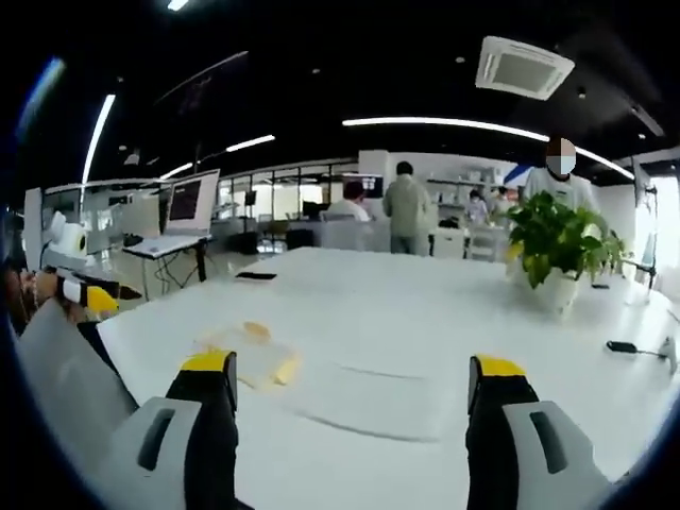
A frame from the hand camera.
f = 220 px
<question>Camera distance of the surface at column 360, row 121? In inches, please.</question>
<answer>166.0 in</answer>
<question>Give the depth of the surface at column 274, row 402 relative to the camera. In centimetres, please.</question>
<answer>23.0 cm</answer>
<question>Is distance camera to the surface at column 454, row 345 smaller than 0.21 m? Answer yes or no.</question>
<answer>no</answer>
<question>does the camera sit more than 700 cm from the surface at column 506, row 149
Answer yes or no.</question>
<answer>no</answer>
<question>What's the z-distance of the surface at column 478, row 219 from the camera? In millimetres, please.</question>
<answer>4237 mm</answer>
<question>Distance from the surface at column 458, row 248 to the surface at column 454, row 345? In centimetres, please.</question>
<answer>286.0 cm</answer>
